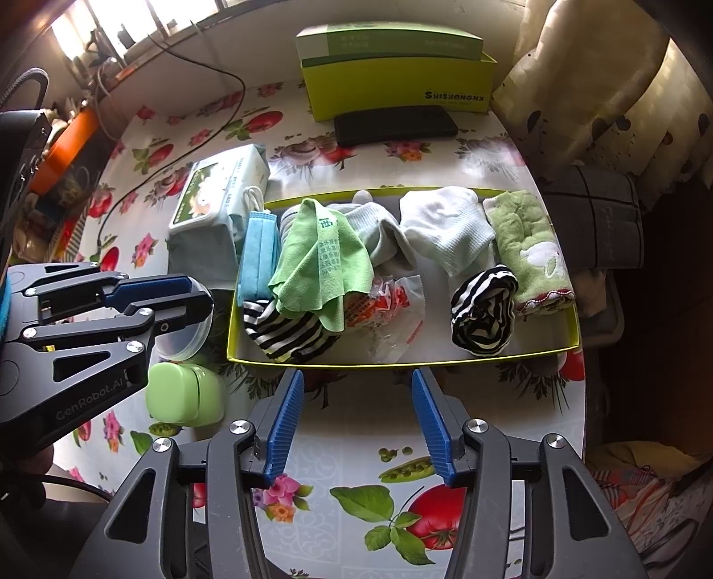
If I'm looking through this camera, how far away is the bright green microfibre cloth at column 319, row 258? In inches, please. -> 7.0 inches
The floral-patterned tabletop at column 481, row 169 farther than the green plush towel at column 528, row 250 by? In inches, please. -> 3.3 inches
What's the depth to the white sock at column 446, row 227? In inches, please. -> 7.8 inches
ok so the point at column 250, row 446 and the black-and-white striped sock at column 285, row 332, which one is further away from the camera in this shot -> the black-and-white striped sock at column 285, row 332
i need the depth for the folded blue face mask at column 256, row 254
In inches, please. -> 8.5 inches
